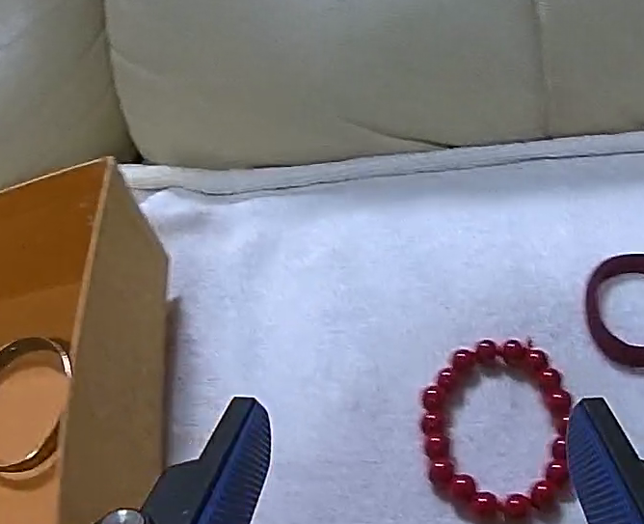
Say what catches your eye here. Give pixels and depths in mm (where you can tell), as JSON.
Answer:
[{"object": "red bead bracelet", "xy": [497, 432]}, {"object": "maroon band", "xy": [639, 312]}, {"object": "orange box", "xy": [107, 262], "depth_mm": 198}, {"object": "white towel", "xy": [377, 290], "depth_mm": 244}, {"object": "gold bangle", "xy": [20, 403]}]

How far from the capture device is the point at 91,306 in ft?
0.59

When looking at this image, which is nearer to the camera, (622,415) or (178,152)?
(622,415)

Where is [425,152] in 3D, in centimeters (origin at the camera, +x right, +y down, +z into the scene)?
(5.2, -5.6, 29.7)

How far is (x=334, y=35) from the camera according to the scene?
0.935 ft

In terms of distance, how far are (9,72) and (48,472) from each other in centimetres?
25.5

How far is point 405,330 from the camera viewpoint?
226mm

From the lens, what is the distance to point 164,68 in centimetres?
32.1

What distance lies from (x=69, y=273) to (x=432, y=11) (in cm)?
21.5

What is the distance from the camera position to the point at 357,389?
0.21 m

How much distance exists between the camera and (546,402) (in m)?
0.19

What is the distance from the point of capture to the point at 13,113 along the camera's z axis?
33.8 centimetres

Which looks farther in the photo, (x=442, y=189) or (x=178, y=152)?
(x=178, y=152)

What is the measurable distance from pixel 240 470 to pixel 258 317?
0.15m

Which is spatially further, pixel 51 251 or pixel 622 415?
pixel 51 251

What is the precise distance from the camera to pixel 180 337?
247 mm

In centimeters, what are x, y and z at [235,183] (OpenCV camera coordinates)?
(-4.7, -4.2, 31.7)

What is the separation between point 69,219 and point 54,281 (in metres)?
0.04
